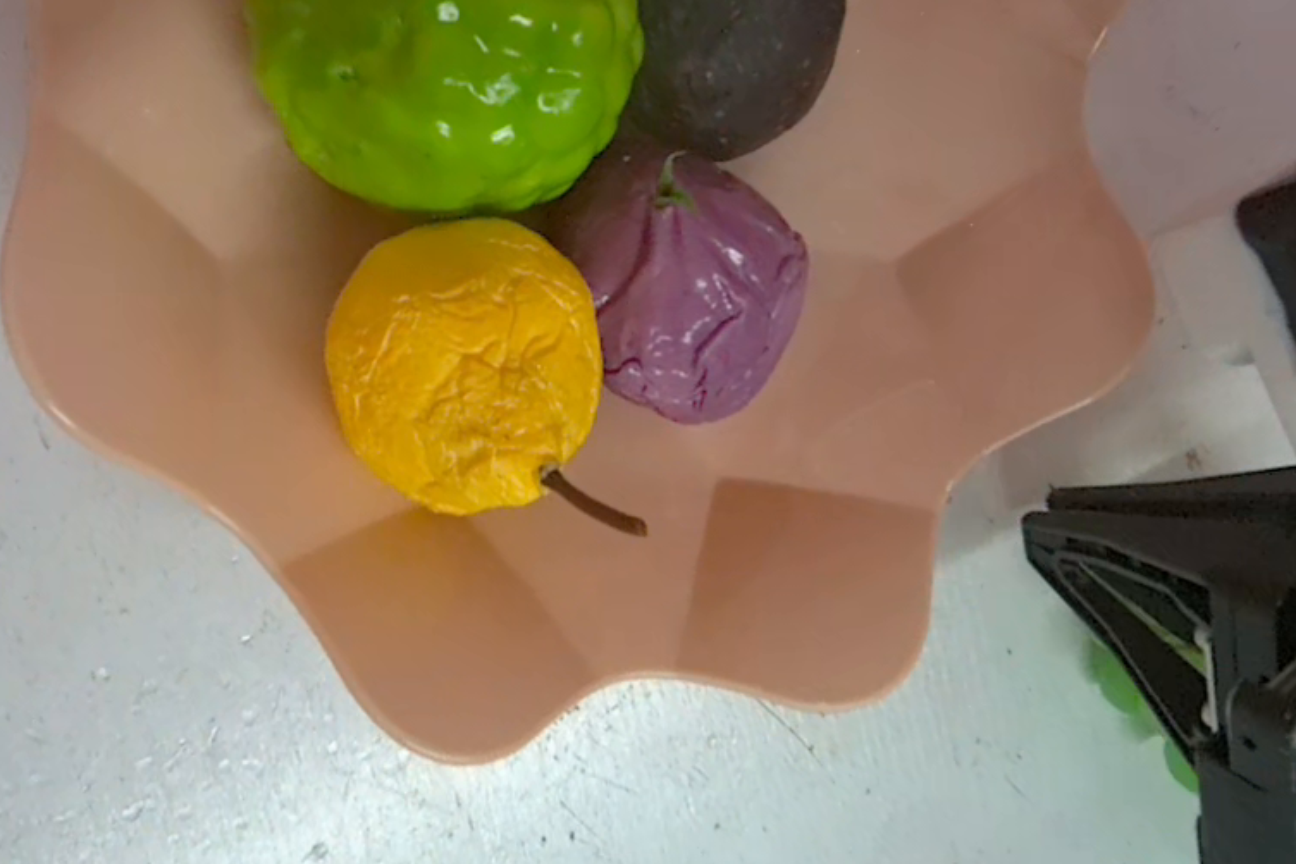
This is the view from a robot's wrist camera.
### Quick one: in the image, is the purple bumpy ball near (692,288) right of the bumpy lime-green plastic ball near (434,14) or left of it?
right

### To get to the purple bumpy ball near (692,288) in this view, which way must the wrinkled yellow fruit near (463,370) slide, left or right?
right

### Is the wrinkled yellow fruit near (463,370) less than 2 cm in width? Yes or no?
no

